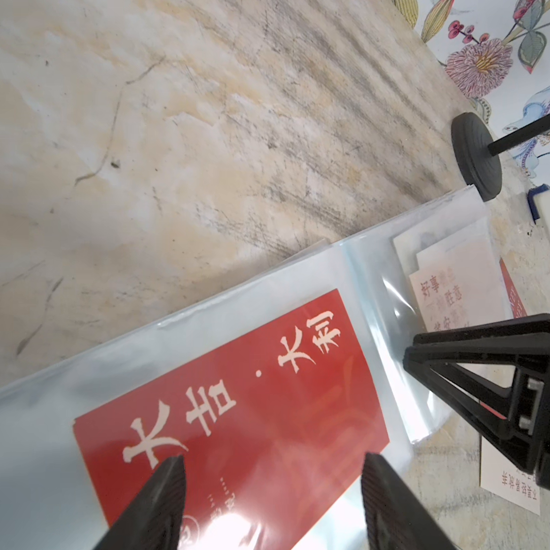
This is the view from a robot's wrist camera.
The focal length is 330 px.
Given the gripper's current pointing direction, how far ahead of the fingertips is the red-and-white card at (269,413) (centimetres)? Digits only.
5
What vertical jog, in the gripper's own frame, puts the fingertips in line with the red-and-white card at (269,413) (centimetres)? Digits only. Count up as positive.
-3
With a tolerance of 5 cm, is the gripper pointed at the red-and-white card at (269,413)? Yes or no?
Yes.
